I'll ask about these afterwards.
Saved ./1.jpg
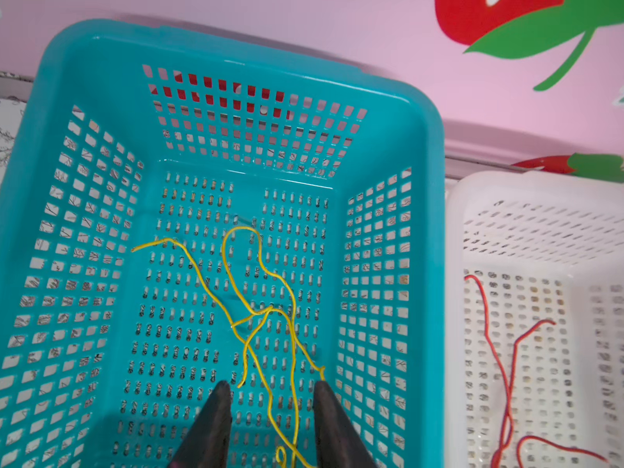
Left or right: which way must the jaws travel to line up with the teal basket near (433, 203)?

Right

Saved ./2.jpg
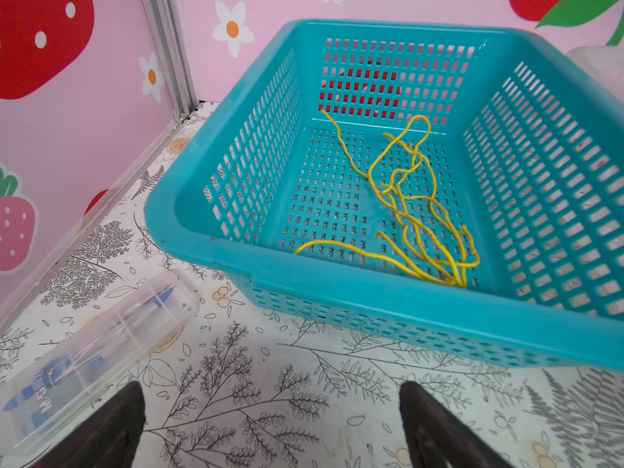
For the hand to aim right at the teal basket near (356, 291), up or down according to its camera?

Up

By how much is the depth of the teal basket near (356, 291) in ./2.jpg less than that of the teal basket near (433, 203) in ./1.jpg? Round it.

3 in

